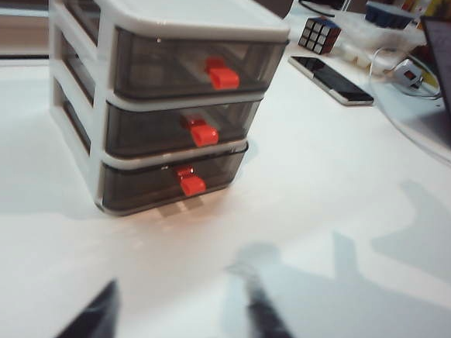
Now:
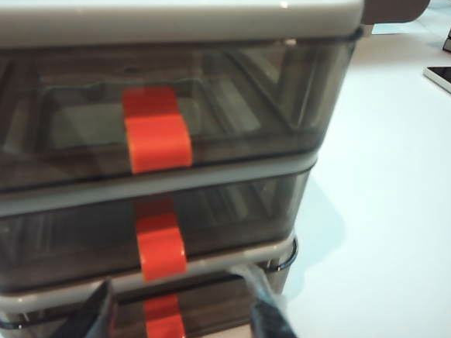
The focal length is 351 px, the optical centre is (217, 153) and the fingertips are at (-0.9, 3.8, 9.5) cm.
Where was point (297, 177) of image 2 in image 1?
[253, 104]
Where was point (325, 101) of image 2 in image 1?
[269, 70]
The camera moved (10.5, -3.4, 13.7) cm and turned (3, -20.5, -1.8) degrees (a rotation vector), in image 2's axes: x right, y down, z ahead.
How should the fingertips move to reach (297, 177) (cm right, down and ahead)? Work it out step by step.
Match in image 1: (253, 104)
Lens distortion: small
With the camera's turn undone = (253, 104) rotated by (-3, 20.5, 1.8) degrees = (392, 122)
Disparity in x = 392 − 297 = 95 px
Pixels from centre = 392 − 217 = 175 px
Depth = (focal length × move right − pixels from centre × move ahead) ÷ disparity = (351 × 10.5 − 175 × 13.7) ÷ 95 = (3685.5 − 2397.5) ÷ 95 = 1288 ÷ 95 = 13.6 cm
Right of the camera = (x − centre x) × depth ÷ focal length = (297 − 217) × 13.6 ÷ 351 = 3.1 cm
Down from the camera = (y − centre y) × depth ÷ focal length = (177 − 153) × 13.6 ÷ 351 = 0.9 cm
Offset = (right, down, depth) − fingertips = (3.1, 0.9, 13.6) − (-0.9, 3.8, 9.5) = (4.0, -2.9, 4.1) cm
Is that point where the fingertips would close? no
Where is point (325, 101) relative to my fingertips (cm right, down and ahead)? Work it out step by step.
Match in image 1: (269, 70)
Lens distortion: small
With the camera's turn undone = (269, 70) rotated by (-3, 20.5, 1.8) degrees = (412, 84)
Disparity in x = 412 − 325 = 87 px
Pixels from centre = 412 − 217 = 195 px
Depth = (focal length × move right − pixels from centre × move ahead) ÷ disparity = (351 × 10.5 − 195 × 13.7) ÷ 87 = (3685.5 − 2671.5) ÷ 87 = 1014 ÷ 87 = 11.7 cm
Right of the camera = (x − centre x) × depth ÷ focal length = (325 − 217) × 11.7 ÷ 351 = 3.6 cm
Down from the camera = (y − centre y) × depth ÷ focal length = (101 − 153) × 11.7 ÷ 351 = -1.7 cm
Offset = (right, down, depth) − fingertips = (3.6, -1.7, 11.7) − (-0.9, 3.8, 9.5) = (4.5, -5.5, 2.2) cm
Is that point where the fingertips would close? no
